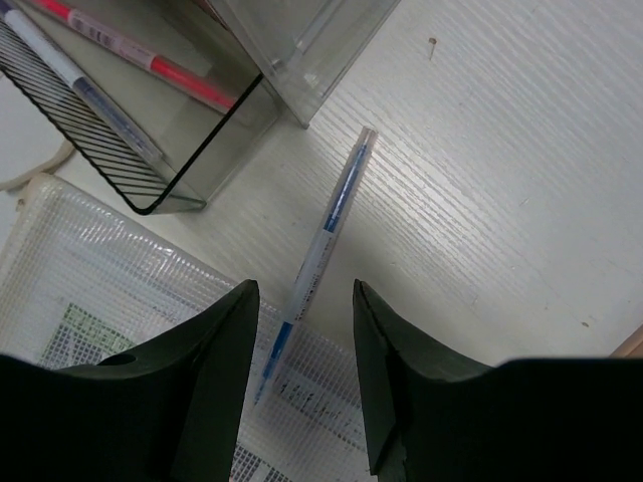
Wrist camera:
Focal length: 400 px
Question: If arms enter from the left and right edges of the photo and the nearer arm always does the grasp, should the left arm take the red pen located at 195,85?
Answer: yes

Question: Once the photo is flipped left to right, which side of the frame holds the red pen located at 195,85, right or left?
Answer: right

